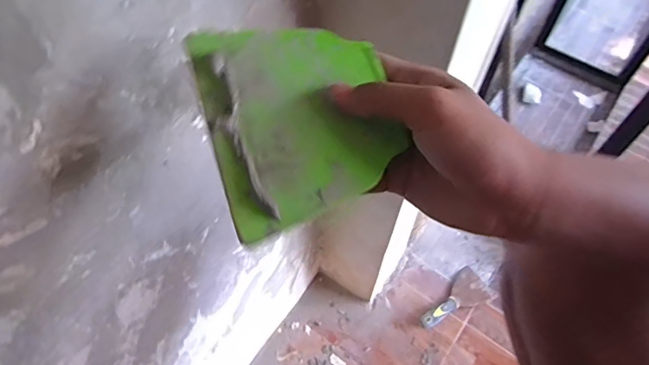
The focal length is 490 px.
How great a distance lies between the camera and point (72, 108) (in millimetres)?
305

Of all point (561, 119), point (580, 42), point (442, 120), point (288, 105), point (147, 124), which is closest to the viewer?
point (442, 120)

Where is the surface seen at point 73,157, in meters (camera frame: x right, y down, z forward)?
(-0.167, -0.016, 0.327)

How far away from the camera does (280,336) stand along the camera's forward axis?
3.715 ft

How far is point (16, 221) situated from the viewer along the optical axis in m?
0.314

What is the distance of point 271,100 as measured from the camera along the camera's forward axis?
27.8 cm

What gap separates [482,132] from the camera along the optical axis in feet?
0.816

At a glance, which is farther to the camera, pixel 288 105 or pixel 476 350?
pixel 476 350

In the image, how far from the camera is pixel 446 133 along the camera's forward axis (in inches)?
9.85

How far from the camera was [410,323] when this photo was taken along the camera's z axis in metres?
1.160

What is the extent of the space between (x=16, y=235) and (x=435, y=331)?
1005mm

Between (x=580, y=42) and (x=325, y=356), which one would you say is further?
(x=580, y=42)

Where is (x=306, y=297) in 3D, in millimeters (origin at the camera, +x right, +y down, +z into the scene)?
(-42, 276, 1172)

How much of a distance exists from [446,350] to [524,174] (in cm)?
98.6

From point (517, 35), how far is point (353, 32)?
140.6 centimetres

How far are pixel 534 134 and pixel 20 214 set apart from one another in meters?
1.423

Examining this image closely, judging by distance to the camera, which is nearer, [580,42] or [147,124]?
[147,124]

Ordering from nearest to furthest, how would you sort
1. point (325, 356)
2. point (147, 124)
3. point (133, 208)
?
point (147, 124), point (133, 208), point (325, 356)

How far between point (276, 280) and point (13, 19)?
72.4 centimetres

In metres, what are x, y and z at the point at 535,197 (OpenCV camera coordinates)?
(0.110, 0.008, 0.255)

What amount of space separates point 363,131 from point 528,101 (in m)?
1.426

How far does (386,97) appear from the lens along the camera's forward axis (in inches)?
10.15

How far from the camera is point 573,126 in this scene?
1.470 metres
